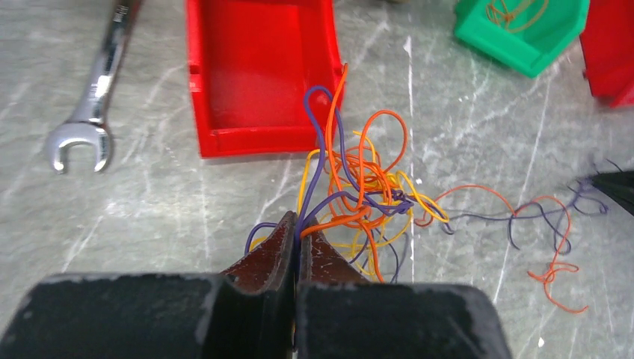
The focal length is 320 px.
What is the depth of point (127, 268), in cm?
27.7
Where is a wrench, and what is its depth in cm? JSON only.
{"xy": [82, 130], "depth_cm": 27.7}
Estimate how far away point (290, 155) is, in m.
0.329
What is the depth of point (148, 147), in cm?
29.4
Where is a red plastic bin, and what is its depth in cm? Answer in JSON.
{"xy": [260, 41], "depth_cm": 33.5}
